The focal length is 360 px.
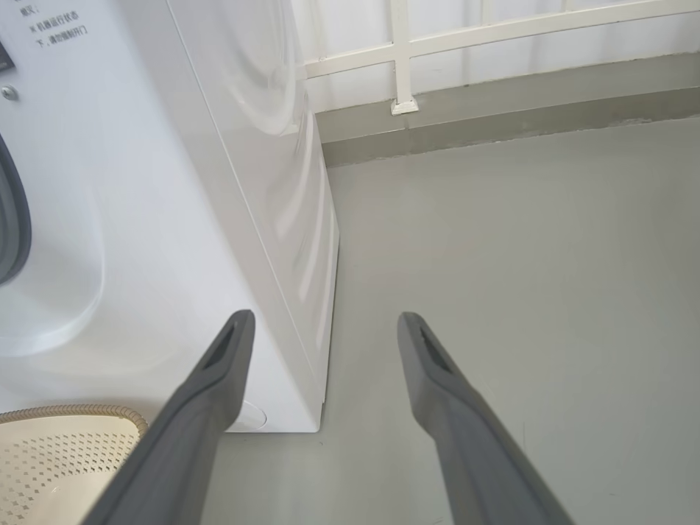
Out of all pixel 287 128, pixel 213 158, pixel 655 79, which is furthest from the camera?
pixel 655 79

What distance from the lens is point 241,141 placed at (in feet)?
0.883

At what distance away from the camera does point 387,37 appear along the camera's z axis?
2.994 ft

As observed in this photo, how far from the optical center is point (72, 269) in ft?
0.918

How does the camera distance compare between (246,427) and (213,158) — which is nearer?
(213,158)

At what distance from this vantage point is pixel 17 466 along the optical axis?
0.407m

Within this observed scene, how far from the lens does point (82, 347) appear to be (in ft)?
1.071

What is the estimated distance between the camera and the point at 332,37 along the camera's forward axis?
906 mm

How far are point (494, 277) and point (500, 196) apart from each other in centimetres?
24.8

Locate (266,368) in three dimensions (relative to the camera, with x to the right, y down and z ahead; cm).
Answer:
(-8.1, 10.2, 34.1)

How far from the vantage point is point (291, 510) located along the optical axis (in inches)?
15.36

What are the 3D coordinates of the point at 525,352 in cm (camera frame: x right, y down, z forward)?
(22.9, 11.8, 49.4)

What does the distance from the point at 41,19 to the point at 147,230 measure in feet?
0.407

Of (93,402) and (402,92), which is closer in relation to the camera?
(93,402)

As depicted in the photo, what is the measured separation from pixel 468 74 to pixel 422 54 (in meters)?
0.187

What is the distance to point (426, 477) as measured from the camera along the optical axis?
397 mm

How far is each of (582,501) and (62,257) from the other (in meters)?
0.528

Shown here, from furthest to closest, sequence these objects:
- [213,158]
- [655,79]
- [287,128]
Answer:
1. [655,79]
2. [287,128]
3. [213,158]

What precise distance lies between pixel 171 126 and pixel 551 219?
68.3 centimetres

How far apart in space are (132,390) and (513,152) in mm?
924

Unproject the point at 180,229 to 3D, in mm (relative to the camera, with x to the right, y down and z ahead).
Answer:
(-113, -22, 230)

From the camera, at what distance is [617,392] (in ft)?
1.430

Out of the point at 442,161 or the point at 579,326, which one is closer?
the point at 579,326
